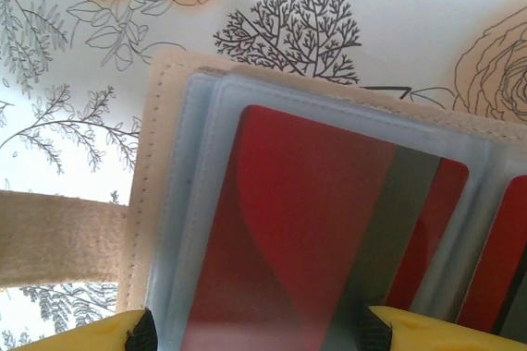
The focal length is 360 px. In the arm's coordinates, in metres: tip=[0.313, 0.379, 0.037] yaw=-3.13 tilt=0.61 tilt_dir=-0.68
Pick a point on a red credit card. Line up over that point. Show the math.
Red credit card: pixel (300, 243)
Where the gripper would land: (259, 324)
Offset right in the image ~ 0.011 m
Offset up in the image ~ 0.022 m
Image right, in the arm's axes = (cos(yaw), sin(yaw)) = (cos(-3.13), sin(-3.13)) = (-1.000, -0.012)
Image up, in the arm's axes = (-sin(yaw), cos(yaw)) = (0.012, -1.000)
Move = offset right * image right + offset up * image up = 0.011 * (-1.000, -0.012) + 0.022 * (0.012, -1.000) = (-0.011, -0.022) m
Goal = tip + move = (0.313, 0.379) + (-0.011, -0.022) = (0.302, 0.357) m
Distance to move = sqrt((-0.011)**2 + (-0.022)**2) = 0.025 m
Lined up before moving (within 0.02 m)? 0.025 >= 0.02, so no
